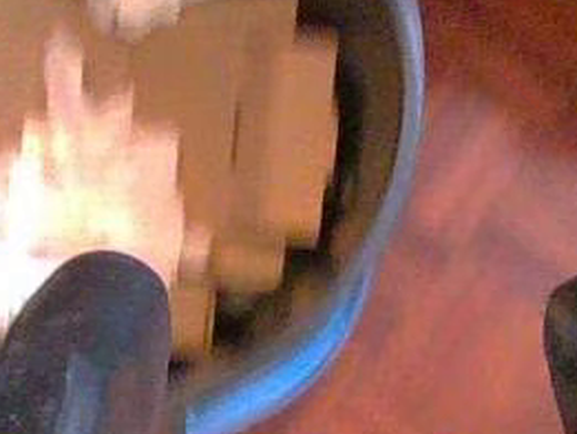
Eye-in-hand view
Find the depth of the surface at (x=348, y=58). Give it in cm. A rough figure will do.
45
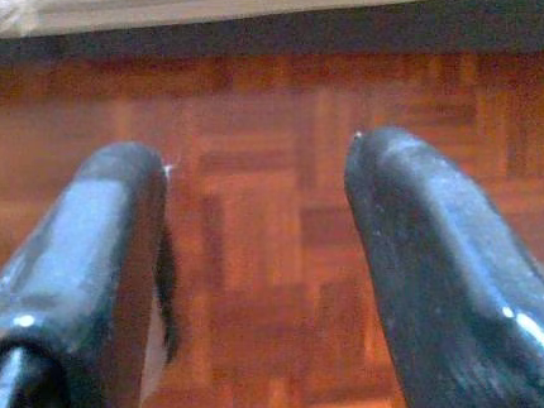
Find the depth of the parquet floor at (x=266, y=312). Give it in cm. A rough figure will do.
70
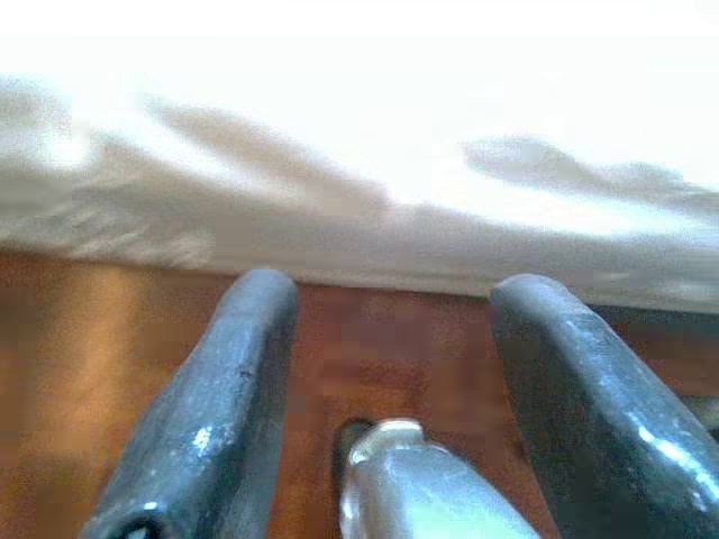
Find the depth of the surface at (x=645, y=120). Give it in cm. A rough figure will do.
21
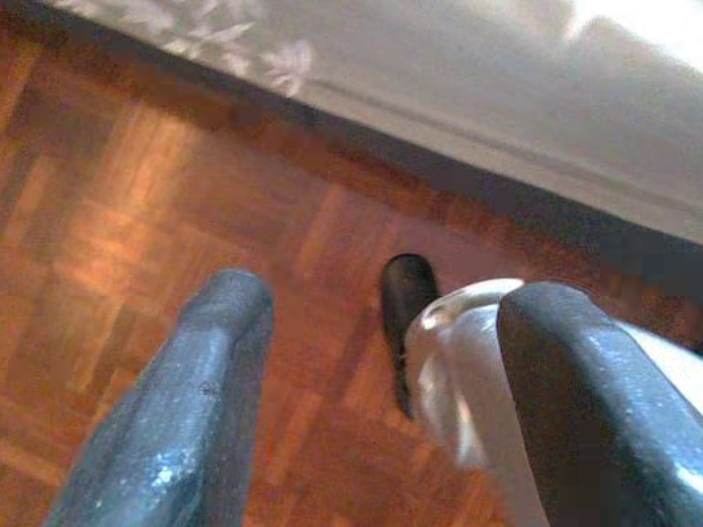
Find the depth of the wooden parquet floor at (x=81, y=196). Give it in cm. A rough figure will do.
69
